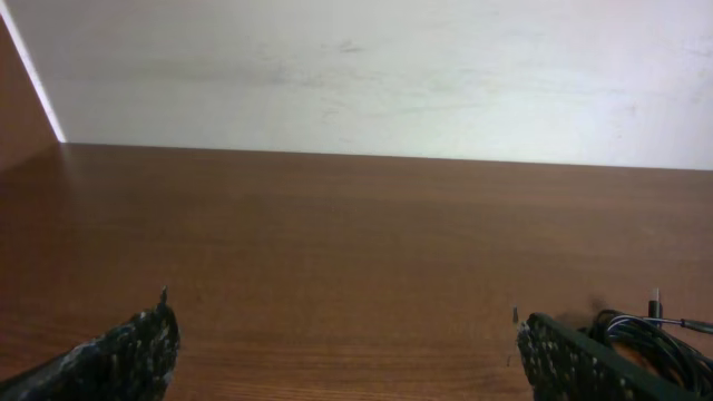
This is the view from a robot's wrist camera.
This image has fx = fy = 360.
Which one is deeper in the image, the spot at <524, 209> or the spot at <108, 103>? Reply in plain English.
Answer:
Of the spot at <108, 103> and the spot at <524, 209>, the more remote from the camera is the spot at <108, 103>.
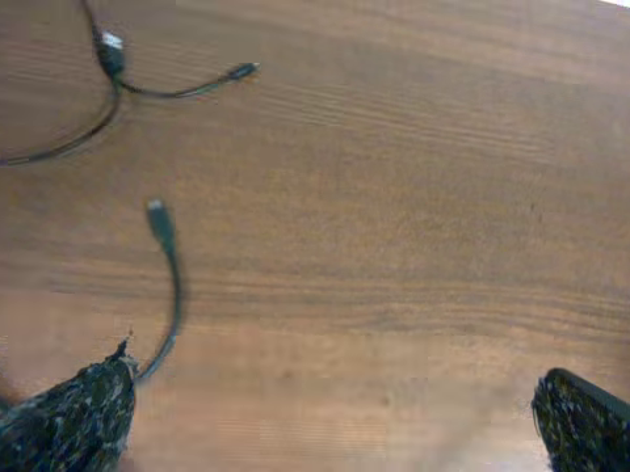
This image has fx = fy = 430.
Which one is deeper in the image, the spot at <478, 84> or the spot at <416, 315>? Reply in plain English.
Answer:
Of the spot at <416, 315> and the spot at <478, 84>, the more remote from the camera is the spot at <478, 84>.
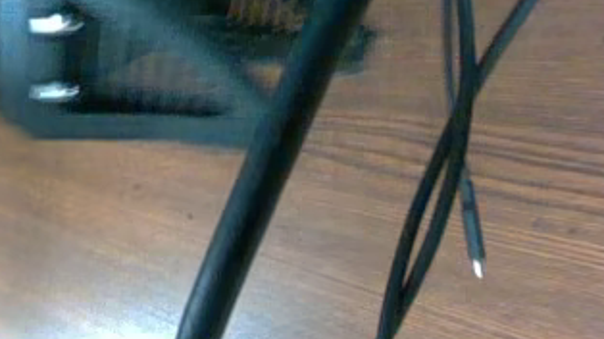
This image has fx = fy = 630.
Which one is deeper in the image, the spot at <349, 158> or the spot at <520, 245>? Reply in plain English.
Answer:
Of the spot at <520, 245> and the spot at <349, 158>, the more remote from the camera is the spot at <349, 158>.
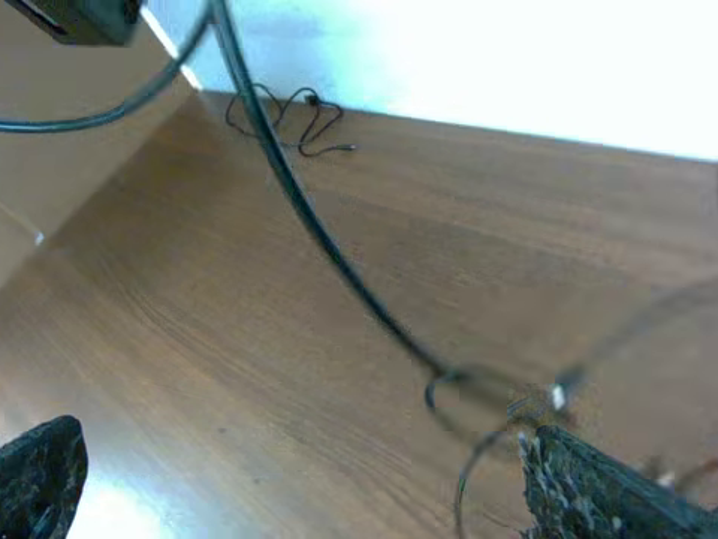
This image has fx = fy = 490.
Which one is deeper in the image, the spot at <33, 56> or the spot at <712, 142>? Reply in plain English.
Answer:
Of the spot at <712, 142> and the spot at <33, 56>, the more remote from the camera is the spot at <33, 56>.
